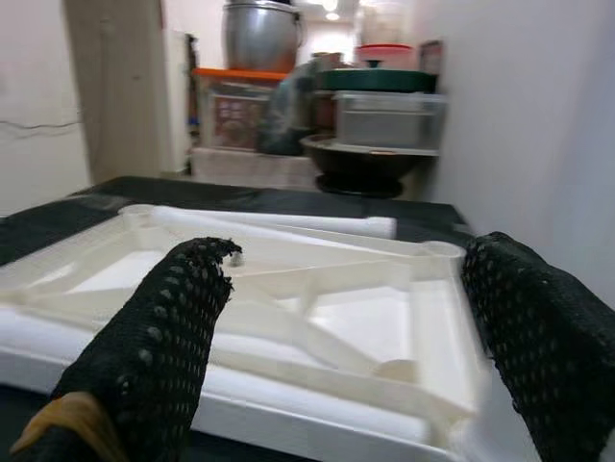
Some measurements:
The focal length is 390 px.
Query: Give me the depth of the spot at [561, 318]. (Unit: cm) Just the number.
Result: 6.7
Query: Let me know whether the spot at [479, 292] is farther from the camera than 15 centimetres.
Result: no
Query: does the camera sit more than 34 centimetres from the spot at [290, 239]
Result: yes
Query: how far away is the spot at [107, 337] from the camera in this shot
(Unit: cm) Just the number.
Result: 6.4
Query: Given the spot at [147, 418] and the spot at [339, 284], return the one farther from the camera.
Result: spot at [339, 284]
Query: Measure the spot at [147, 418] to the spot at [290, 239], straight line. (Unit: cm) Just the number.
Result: 48.9
